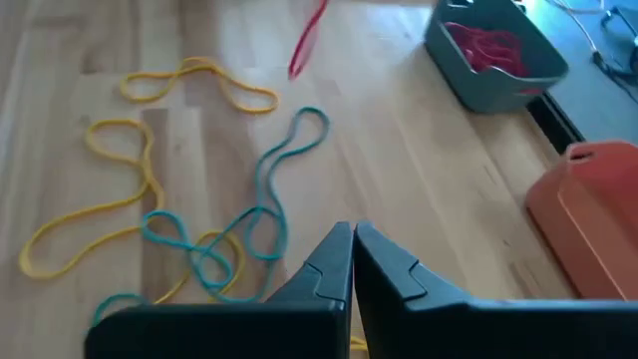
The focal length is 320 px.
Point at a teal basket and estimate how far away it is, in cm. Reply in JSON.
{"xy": [490, 91], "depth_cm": 31.9}
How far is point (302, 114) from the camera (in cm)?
29.2
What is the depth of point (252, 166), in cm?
25.2
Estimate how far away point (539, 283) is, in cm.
25.9
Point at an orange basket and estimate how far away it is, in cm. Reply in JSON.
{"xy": [581, 200], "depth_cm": 31.0}
